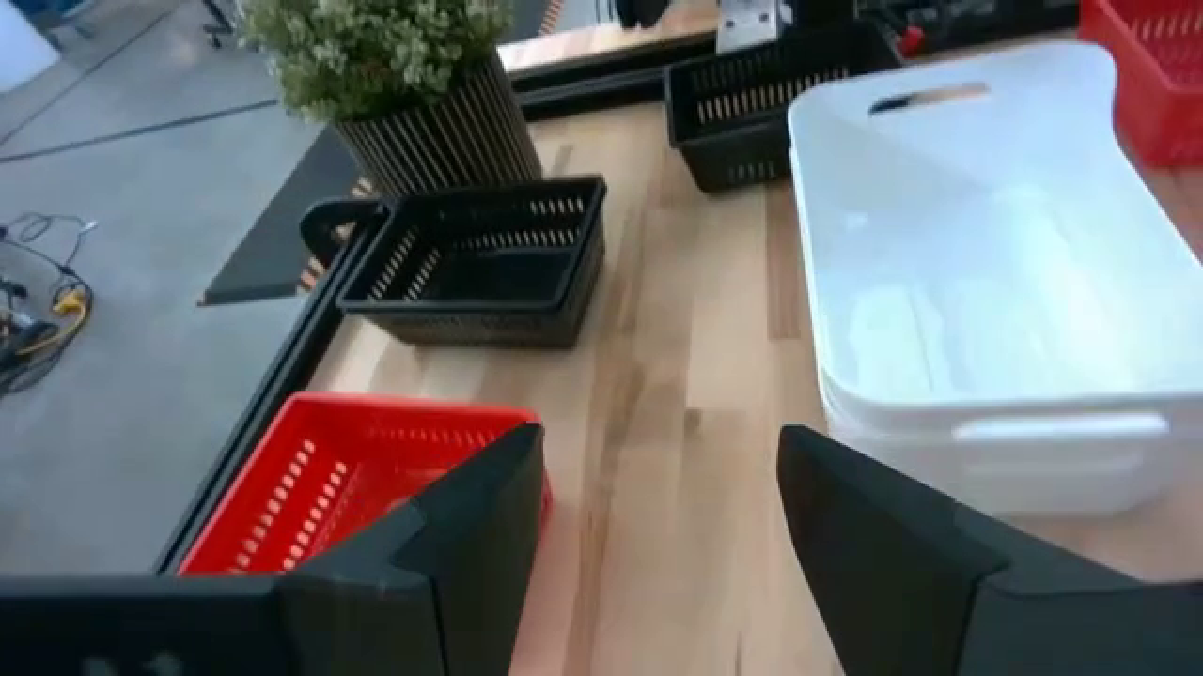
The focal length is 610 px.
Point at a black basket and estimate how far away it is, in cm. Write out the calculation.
Location: (478, 271)
Opposite edges: (361, 261), (600, 261)
Apparent span = 600 - 361 = 239 px
True span: about 16.3 cm
Distance = focal length * true span / apparent span = 610 * 16.3 / 239 = 41.6 cm
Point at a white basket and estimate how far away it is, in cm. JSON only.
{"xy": [1004, 273], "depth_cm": 30.6}
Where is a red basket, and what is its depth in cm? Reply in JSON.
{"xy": [352, 451], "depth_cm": 35.0}
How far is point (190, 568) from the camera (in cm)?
28.0
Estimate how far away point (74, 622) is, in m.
0.035
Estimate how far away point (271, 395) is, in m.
0.417
